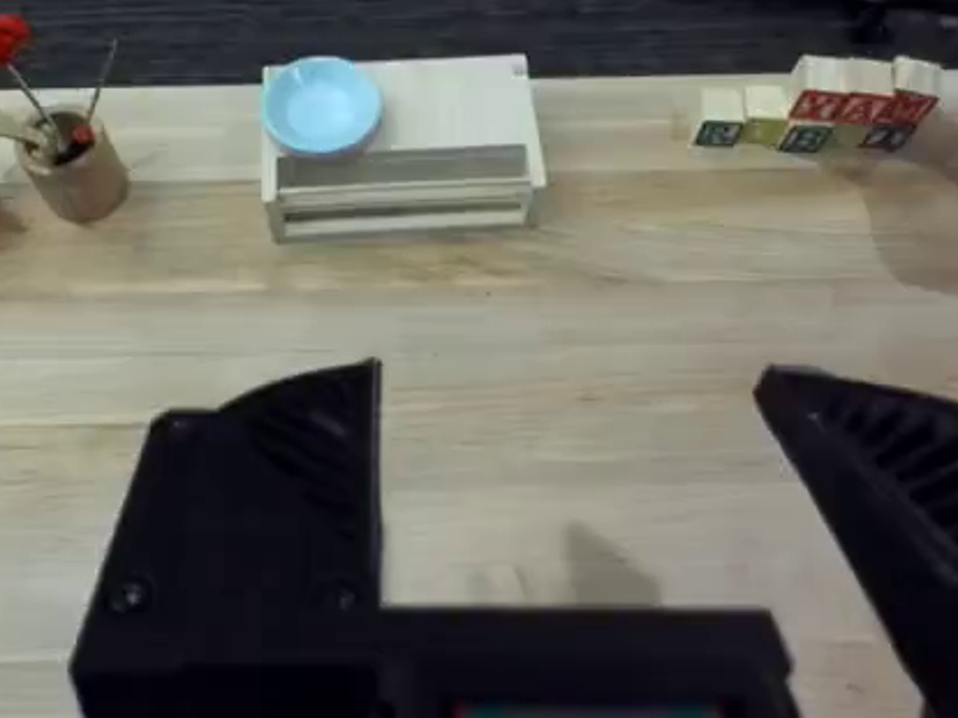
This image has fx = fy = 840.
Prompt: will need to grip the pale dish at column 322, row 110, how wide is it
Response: about 8.0 centimetres

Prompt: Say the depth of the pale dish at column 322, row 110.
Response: about 55.9 centimetres

